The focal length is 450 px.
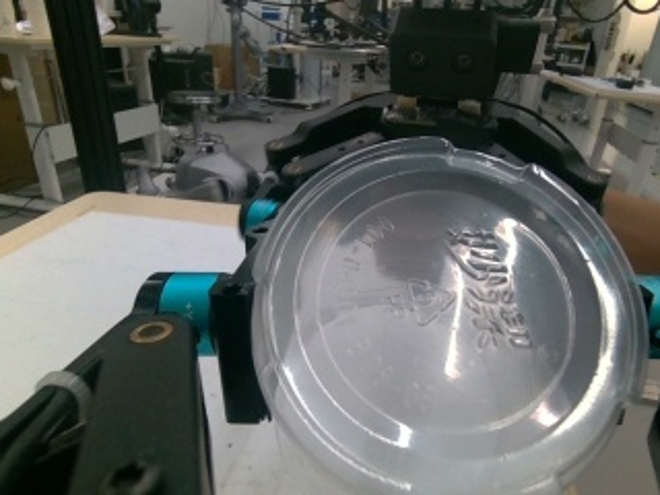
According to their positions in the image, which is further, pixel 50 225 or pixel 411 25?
pixel 50 225

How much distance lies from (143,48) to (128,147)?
1.840 ft

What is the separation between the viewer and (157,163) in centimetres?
264.4

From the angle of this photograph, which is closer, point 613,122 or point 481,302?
point 481,302

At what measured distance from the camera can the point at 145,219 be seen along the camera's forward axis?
0.570 m

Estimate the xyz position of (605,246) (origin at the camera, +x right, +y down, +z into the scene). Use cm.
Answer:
(5.5, 0.0, 8.4)

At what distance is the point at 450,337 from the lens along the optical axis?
0.084 meters

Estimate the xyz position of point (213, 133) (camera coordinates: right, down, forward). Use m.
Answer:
(-0.869, -0.864, 3.465)

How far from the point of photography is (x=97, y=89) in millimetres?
1229

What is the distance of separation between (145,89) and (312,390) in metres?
2.877

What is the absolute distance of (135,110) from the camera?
94.47 inches

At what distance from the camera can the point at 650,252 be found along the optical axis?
236mm

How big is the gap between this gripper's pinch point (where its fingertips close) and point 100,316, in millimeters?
352

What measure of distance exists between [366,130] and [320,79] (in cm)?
492.9

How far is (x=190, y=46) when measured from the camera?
3.976 metres

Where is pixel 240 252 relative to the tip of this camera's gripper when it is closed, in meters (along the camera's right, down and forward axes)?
(-0.117, -0.002, 0.393)

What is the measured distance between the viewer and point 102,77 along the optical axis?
1.235m

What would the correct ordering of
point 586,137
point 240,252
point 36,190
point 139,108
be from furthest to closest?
point 586,137, point 139,108, point 36,190, point 240,252

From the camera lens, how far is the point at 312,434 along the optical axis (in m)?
0.075

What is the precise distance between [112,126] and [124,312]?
1.073 meters

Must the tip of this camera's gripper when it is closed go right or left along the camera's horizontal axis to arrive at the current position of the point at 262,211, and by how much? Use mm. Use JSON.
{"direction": "left", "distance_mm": 43}

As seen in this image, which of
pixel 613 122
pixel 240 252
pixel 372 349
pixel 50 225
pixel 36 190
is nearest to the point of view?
pixel 372 349

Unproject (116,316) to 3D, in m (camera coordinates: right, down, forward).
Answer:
(-0.177, 0.058, 0.390)

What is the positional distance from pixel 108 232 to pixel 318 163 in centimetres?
43.6

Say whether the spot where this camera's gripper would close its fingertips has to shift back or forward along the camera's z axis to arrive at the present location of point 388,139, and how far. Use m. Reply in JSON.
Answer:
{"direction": "forward", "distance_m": 0.079}

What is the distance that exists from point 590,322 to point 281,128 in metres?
3.859

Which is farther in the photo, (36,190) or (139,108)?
(139,108)
